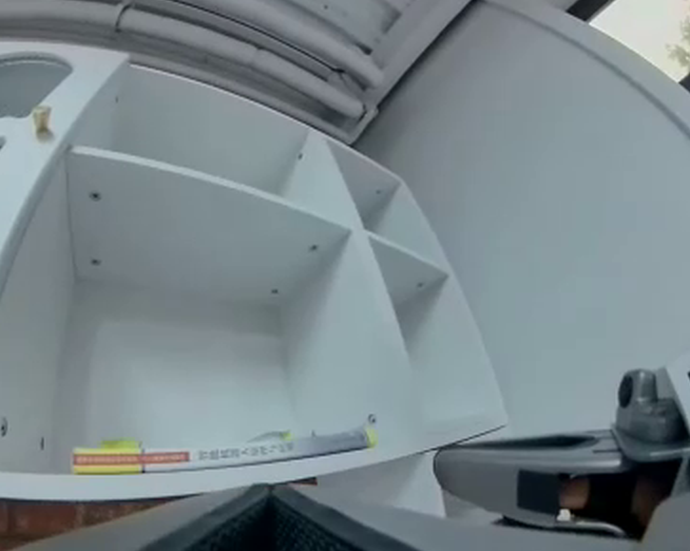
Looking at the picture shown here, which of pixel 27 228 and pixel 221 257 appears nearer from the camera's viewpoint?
pixel 27 228

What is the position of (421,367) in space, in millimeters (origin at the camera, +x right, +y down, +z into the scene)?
(175, 197, 624)

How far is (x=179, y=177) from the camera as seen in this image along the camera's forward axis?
29.6 cm

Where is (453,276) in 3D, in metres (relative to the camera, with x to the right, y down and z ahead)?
(0.236, -0.003, 0.643)

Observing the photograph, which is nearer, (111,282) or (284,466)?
(284,466)

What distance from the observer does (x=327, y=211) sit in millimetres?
516

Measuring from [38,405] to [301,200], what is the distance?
1.848 feet

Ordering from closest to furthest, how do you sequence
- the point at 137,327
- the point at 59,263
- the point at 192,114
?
the point at 59,263 → the point at 137,327 → the point at 192,114

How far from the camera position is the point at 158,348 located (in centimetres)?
37.4

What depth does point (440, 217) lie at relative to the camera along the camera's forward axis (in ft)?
3.711

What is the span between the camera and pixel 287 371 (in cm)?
50.1

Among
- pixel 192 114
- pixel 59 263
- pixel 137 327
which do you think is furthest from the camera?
pixel 192 114

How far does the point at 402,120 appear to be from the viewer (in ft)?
4.577

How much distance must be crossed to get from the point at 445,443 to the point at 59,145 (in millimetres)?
540

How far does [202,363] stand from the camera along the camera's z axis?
408 mm

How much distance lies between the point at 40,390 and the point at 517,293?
1094 mm

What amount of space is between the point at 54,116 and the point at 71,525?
0.543 meters

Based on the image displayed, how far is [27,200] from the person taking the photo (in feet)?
0.482

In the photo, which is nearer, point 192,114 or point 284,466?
point 284,466

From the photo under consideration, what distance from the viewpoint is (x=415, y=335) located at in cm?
65.6

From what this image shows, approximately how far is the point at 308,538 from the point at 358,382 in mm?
317

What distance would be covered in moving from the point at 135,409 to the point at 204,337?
0.554ft

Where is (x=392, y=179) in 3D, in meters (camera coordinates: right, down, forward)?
(0.128, -0.253, 0.788)
